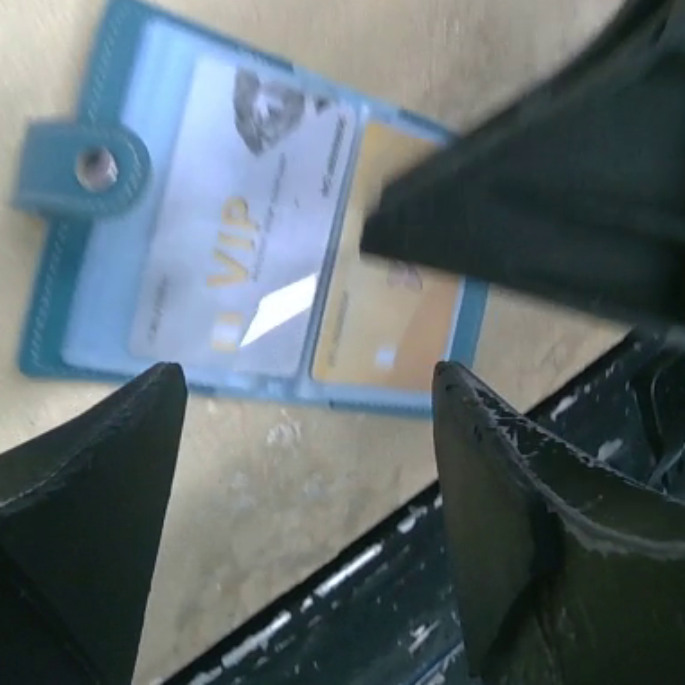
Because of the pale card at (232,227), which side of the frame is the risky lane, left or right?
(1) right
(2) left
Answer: 2
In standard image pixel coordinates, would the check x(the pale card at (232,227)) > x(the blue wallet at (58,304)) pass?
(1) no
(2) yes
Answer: 2
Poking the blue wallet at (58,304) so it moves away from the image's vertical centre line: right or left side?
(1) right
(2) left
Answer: 1
